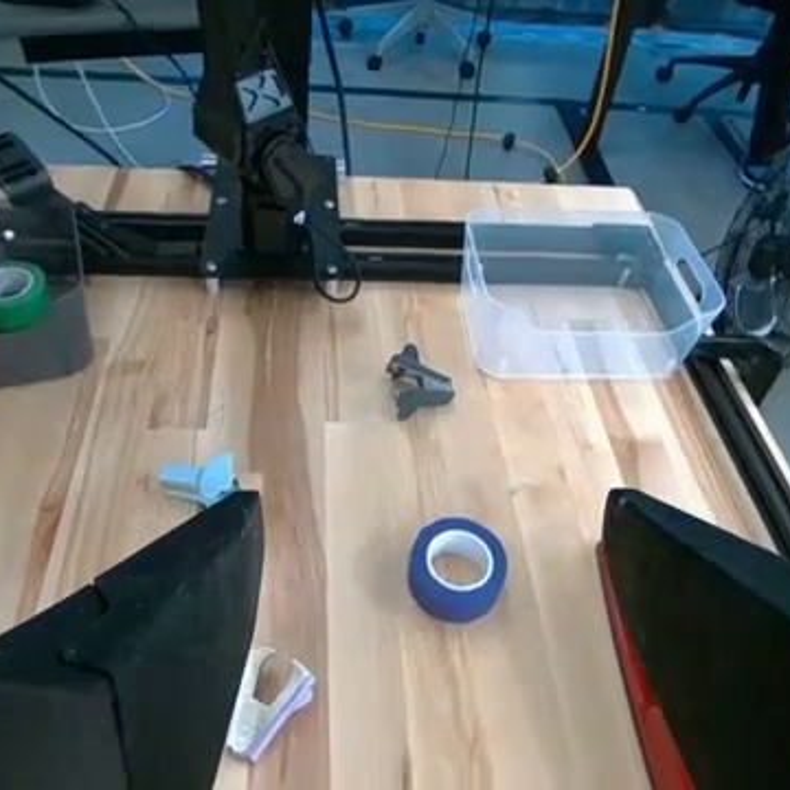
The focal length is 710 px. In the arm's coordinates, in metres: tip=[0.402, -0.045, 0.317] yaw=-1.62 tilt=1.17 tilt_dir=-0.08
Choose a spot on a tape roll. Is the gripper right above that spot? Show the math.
Tape roll: at (455, 602)
Spot straight below the gripper: below the picture
Gap right in the picture ≈ 0.058 m
Gap up in the picture ≈ 0.162 m
Picture right, in the arm's axes = (cos(yaw), sin(yaw)) = (cos(-1.62), sin(-1.62)) = (-0.049, -0.999)
Picture up, in the arm's axes = (-sin(yaw), cos(yaw)) = (0.999, -0.049)
Move = gap right · picture right + gap up · picture up = 0.058 · (-0.049, -0.999) + 0.162 · (0.999, -0.049) = (0.159, -0.066) m
New position = tip + move = (0.402, -0.045) + (0.159, -0.066) = (0.561, -0.111) m
Distance to move = √(0.159² + (-0.066)²) = 0.172 m
Lined up (within 0.02 m)? 0.172 ≥ 0.02, so no
